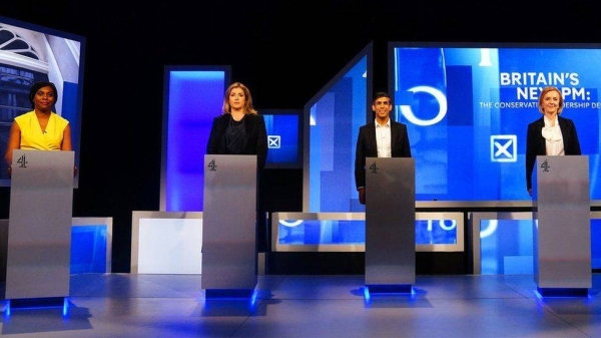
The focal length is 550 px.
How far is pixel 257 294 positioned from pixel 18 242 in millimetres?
1537

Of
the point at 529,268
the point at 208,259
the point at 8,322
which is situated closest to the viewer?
the point at 8,322

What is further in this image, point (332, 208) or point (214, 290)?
point (332, 208)

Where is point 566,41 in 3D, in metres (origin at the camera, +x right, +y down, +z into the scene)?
(2.60, -1.24, 5.34)

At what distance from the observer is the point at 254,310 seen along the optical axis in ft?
10.4

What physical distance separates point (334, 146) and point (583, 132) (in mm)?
2379

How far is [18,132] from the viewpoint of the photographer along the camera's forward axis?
3.39 meters

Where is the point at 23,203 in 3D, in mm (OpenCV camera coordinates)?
(-1626, 200, 3209)

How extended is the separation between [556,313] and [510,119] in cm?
261

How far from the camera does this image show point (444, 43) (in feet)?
17.3

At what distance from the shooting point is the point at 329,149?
5402 mm

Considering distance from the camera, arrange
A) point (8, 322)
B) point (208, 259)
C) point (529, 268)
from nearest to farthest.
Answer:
point (8, 322)
point (208, 259)
point (529, 268)

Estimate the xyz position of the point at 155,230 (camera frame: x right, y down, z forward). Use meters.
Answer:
(-1.33, 0.56, 5.04)

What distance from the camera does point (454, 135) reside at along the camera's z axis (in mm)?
5250

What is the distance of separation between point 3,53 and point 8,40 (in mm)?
130

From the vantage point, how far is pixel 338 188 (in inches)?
210

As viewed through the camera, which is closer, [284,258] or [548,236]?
[548,236]

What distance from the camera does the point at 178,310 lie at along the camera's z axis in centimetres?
319

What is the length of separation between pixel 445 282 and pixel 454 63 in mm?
2154

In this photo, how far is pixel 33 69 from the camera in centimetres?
501

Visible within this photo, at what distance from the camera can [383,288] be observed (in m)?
3.81

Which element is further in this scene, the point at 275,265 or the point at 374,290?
the point at 275,265

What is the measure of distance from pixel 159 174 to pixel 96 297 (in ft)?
6.29
